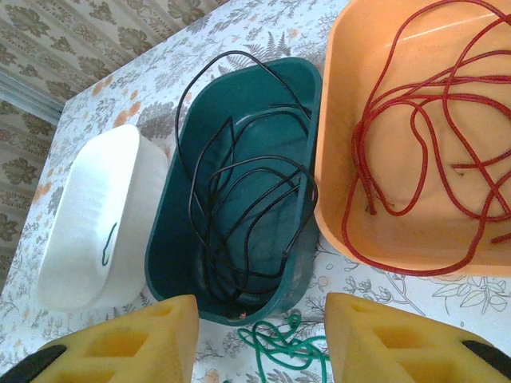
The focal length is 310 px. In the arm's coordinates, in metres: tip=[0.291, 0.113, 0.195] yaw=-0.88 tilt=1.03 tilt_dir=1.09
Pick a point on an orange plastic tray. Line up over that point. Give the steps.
Orange plastic tray: pixel (432, 237)
Spot straight below the gripper: (392, 330)
Error right in the image: about 0.042 m
Error up in the image: about 0.063 m
Image right, in the arm's axes = (cos(yaw), sin(yaw)) = (cos(-0.88), sin(-0.88)) = (0.637, -0.771)
Image up, in the arm's axes = (-sin(yaw), cos(yaw)) = (0.771, 0.637)
Move = error right * image right + error up * image up = 0.042 * (0.637, -0.771) + 0.063 * (0.771, 0.637) = (0.075, 0.008) m
Goal = tip + move = (0.291, 0.113) + (0.075, 0.008) = (0.366, 0.121) m
Distance to move = sqrt(0.075^2 + 0.008^2) = 0.075 m
Lined up before moving (within 0.02 m)? 0.075 >= 0.02, so no
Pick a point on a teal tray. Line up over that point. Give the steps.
Teal tray: pixel (243, 93)
Spot straight below the gripper: (392, 330)
Error right in the image: about -0.103 m
Error up in the image: about 0.250 m
Image right, in the arm's axes = (cos(yaw), sin(yaw)) = (cos(-0.88), sin(-0.88)) = (0.637, -0.771)
Image up, in the arm's axes = (-sin(yaw), cos(yaw)) = (0.771, 0.637)
Move = error right * image right + error up * image up = -0.103 * (0.637, -0.771) + 0.250 * (0.771, 0.637) = (0.127, 0.239) m
Goal = tip + move = (0.291, 0.113) + (0.127, 0.239) = (0.418, 0.352) m
Distance to move = sqrt(0.127^2 + 0.239^2) = 0.271 m
Lined up before moving (within 0.02 m)? 0.271 >= 0.02, so no
